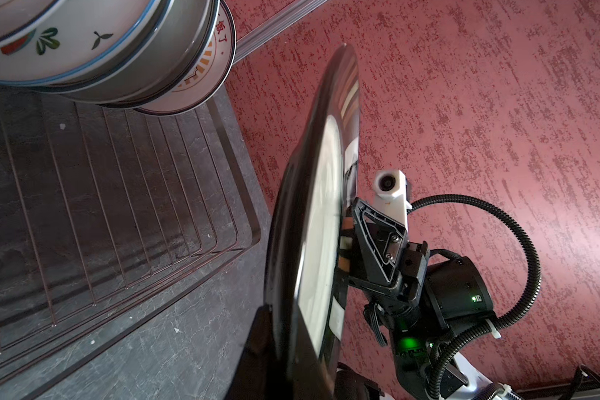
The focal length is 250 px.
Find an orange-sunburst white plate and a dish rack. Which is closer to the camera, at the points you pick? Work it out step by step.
Orange-sunburst white plate: pixel (202, 82), depth ≈ 32.6 cm
Dish rack: pixel (91, 209), depth ≈ 26.0 cm
Compare the depths: 26.0 < 32.6
Closer to the camera: dish rack
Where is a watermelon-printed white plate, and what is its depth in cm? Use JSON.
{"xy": [98, 22], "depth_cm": 18.6}
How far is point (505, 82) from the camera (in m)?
0.557
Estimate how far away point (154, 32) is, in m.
0.188
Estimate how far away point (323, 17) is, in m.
0.691
